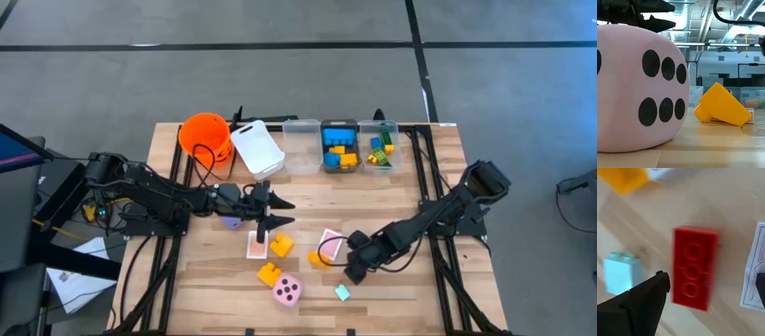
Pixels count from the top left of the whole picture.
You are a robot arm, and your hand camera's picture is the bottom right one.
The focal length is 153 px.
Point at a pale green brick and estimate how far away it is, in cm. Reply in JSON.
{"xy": [620, 275], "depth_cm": 14.3}
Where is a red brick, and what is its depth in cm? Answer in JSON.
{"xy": [693, 273], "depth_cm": 11.7}
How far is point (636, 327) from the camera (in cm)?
6.4
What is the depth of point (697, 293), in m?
0.119
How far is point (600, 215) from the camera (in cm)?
14.6
